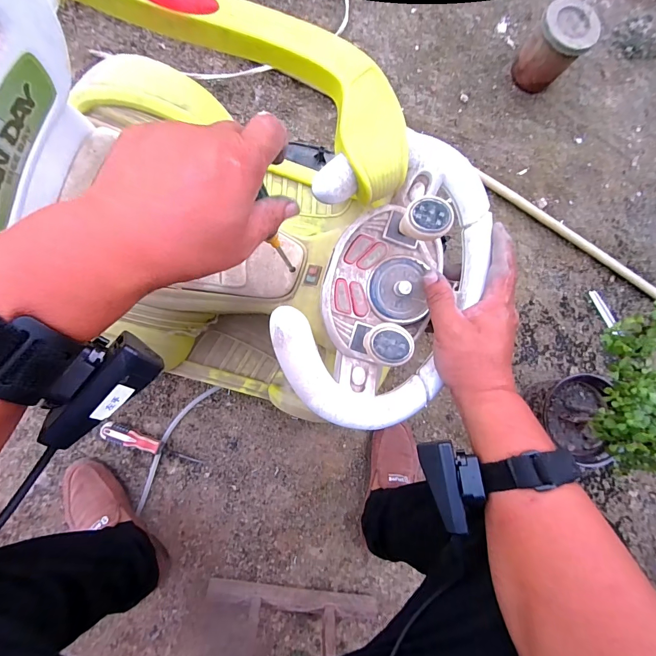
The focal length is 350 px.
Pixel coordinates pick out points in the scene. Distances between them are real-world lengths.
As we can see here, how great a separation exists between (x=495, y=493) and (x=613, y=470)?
0.742 meters

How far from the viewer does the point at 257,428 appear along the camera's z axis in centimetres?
70.7

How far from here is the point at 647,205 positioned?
2.868 ft

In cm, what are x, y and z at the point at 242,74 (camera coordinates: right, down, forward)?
(-18.5, -54.4, 75.1)

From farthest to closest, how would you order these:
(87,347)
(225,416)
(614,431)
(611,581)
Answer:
(225,416) > (614,431) > (611,581) > (87,347)

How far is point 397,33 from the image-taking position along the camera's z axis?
0.818 m

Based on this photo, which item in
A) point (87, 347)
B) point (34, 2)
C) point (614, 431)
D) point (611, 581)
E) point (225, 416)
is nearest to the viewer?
point (87, 347)

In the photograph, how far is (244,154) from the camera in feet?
0.678

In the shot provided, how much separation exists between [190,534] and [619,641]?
2.207 feet

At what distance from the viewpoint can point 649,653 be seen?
0.641 ft

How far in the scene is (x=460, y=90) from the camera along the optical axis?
2.723 feet

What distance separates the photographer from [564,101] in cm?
86.6

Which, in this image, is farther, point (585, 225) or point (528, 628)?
point (585, 225)

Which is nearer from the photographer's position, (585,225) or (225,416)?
(225,416)

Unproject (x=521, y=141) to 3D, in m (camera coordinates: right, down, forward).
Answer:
(0.456, -0.442, 0.840)

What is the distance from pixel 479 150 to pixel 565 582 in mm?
866

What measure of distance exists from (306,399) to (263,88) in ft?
2.414

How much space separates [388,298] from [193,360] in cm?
43.8

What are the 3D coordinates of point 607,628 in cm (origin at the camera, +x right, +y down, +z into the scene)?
(16.0, 17.3, 20.6)

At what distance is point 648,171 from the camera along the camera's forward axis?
88.6 centimetres

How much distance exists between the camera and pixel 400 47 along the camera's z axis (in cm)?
81.6

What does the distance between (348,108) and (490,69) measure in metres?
0.785

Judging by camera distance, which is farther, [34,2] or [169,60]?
[169,60]
